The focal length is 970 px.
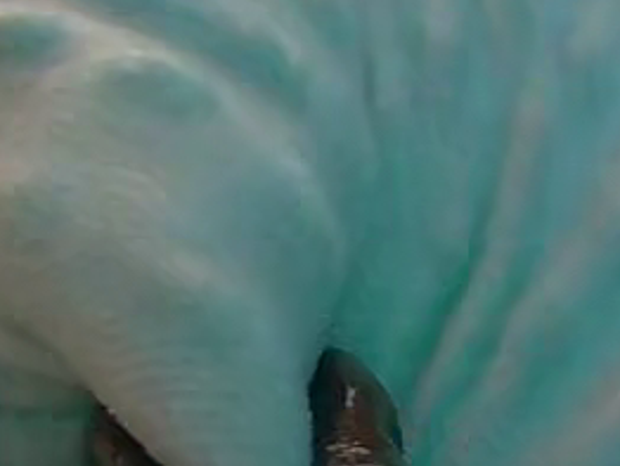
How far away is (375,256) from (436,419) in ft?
0.07

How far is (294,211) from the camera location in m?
0.09

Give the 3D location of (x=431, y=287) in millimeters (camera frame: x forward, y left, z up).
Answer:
(117, -14, -7)

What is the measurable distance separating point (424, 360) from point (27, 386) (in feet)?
0.15

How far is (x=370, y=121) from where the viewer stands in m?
0.12

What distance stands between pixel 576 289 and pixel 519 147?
0.03m

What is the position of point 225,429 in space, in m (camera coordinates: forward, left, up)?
(0.069, 0.006, -0.014)

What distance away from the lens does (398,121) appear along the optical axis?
0.422ft

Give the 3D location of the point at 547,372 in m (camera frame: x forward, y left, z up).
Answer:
(0.111, -0.027, -0.016)

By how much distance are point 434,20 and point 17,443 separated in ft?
0.28

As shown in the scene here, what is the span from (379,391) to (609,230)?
0.176ft

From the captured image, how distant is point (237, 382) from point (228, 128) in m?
0.03

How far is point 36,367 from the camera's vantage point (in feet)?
0.28

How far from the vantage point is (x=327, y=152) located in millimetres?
109

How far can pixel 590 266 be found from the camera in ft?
0.41

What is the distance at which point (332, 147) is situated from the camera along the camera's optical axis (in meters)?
0.11

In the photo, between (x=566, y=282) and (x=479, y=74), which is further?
(x=479, y=74)

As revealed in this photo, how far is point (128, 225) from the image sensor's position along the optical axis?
79 mm

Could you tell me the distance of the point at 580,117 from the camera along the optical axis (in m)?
0.14
